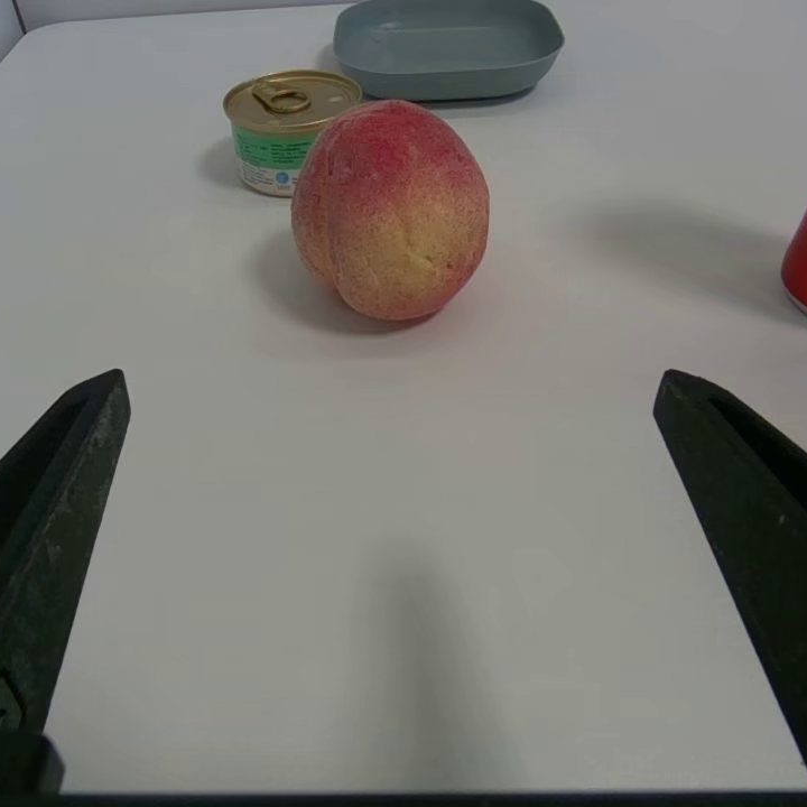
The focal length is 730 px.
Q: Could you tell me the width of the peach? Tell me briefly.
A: Something like 0.070m.
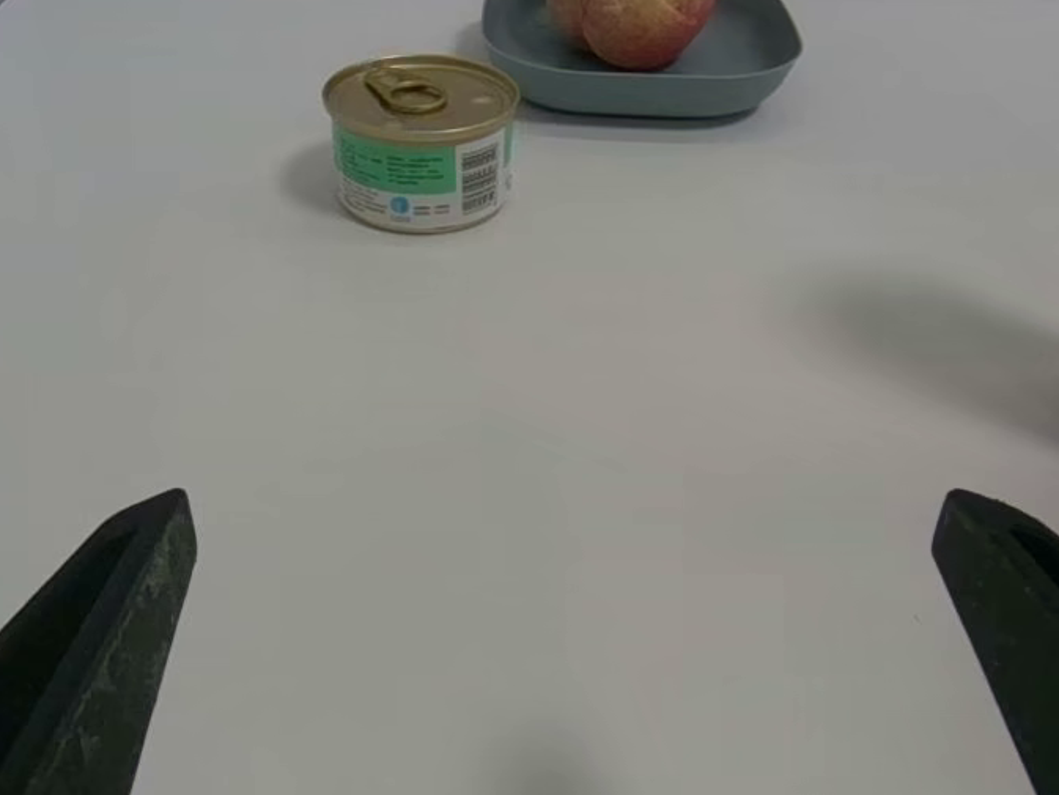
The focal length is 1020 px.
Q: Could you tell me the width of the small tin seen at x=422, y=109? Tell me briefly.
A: Something like 0.058m.
